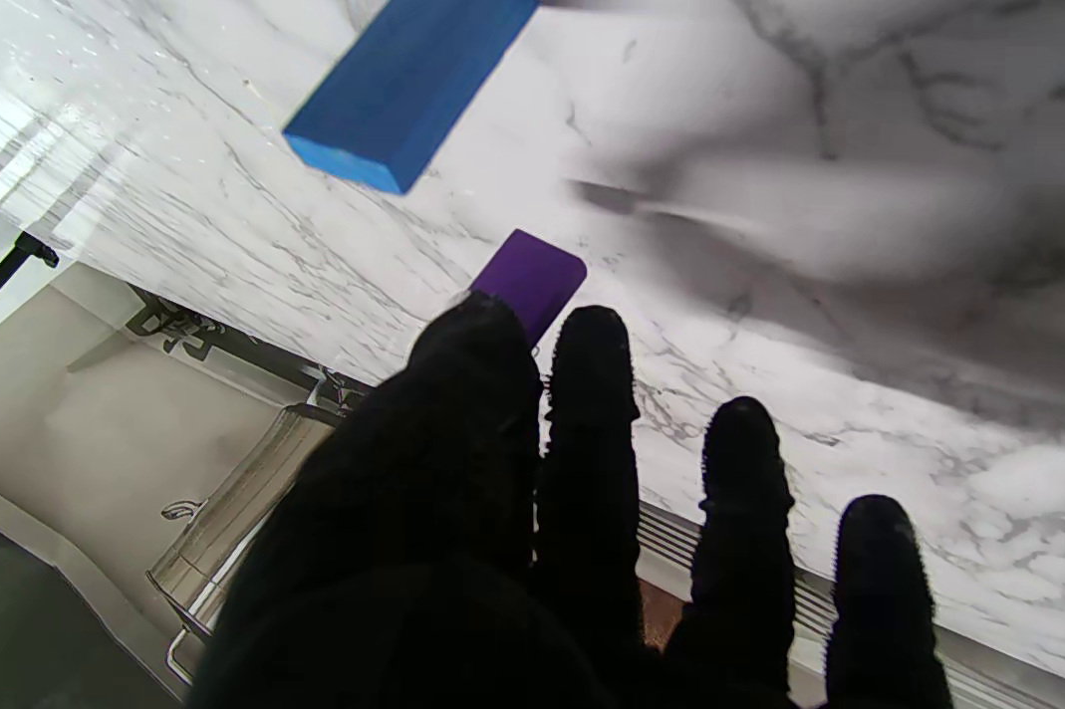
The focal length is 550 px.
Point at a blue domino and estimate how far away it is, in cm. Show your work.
Location: (405, 82)
Opposite edges: (360, 34), (467, 108)
Span in the image = sqrt((467 - 360)^2 + (108 - 34)^2) = 130 px
True span: about 2.0 cm
Distance from the camera = focal length * true span / span in the image = 550 * 2.0 / 130 = 8.5 cm
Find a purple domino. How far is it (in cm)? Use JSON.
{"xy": [528, 281], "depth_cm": 11.9}
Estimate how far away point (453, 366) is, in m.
0.08
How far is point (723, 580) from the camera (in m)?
0.12
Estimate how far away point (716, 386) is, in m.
0.20
